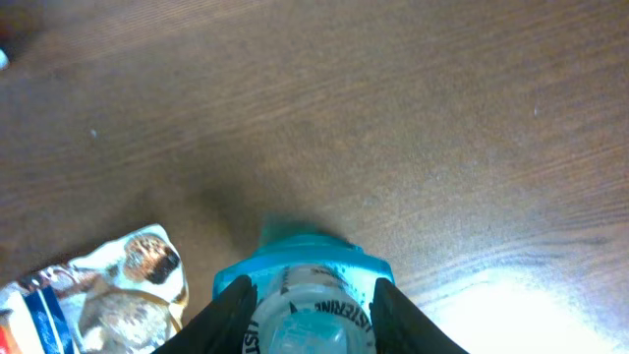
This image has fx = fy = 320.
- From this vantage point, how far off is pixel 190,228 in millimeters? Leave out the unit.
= 247
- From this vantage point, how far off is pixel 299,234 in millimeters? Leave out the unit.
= 247
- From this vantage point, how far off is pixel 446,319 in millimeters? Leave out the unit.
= 239
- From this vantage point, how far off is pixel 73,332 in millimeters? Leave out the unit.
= 201
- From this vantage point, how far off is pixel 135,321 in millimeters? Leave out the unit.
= 205
